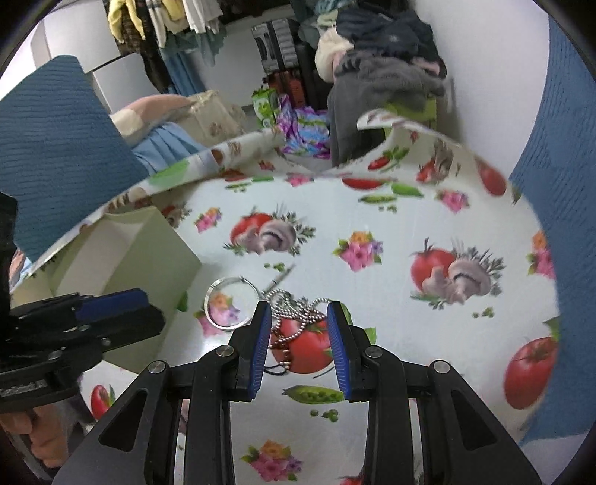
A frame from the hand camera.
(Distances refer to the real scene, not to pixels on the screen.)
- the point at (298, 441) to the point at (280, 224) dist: 25.5 cm
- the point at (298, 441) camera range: 15.1 cm
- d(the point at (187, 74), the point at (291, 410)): 265.9 cm
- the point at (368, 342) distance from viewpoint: 8.5 cm
